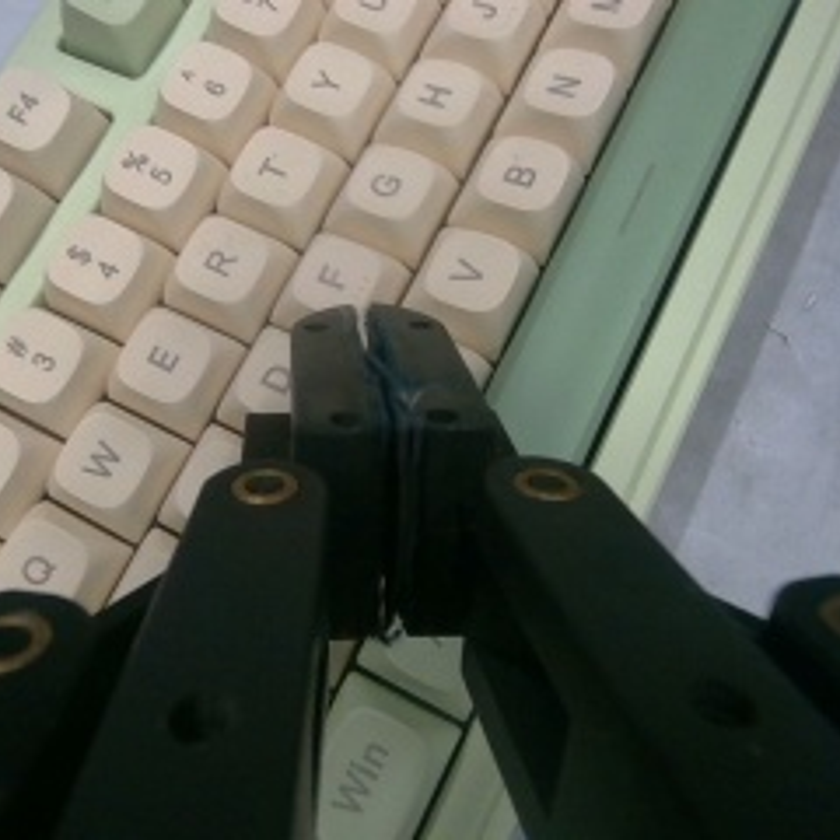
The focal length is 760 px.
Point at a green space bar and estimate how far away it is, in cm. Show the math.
Location: (554, 383)
Endpoints: (584, 192), (682, 238)
Apparent size = √((682 - 584)² + (238 - 192)²) = 108 px
Physical size ≈ 1.7 cm
Depth = focal length × physical size / apparent size = 760 × 1.7 / 108 = 12.0 cm
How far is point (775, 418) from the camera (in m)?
0.132
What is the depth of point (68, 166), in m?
0.136
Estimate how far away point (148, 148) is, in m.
0.130
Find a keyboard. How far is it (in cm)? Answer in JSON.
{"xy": [232, 166], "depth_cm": 12.9}
